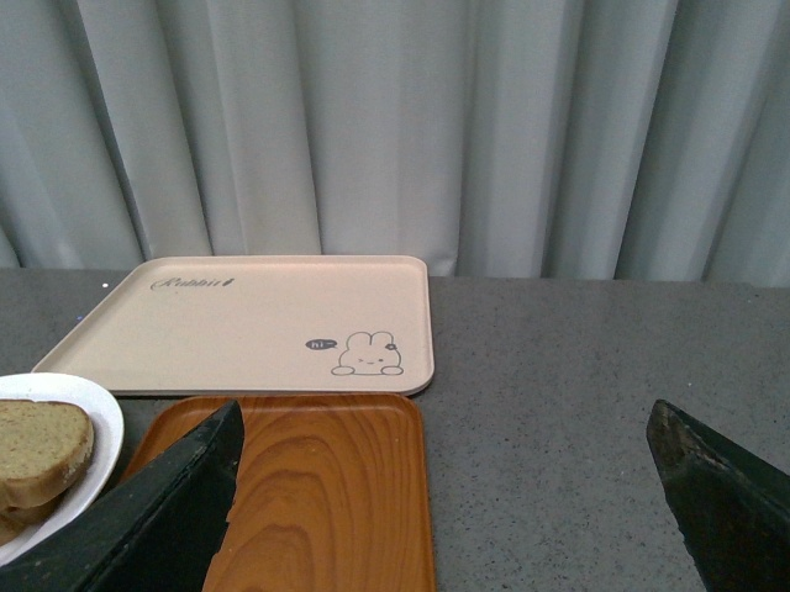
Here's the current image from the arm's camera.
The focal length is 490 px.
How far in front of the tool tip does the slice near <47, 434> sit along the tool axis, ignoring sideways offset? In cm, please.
17.8
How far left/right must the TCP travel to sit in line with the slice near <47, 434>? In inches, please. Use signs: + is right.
-10.2
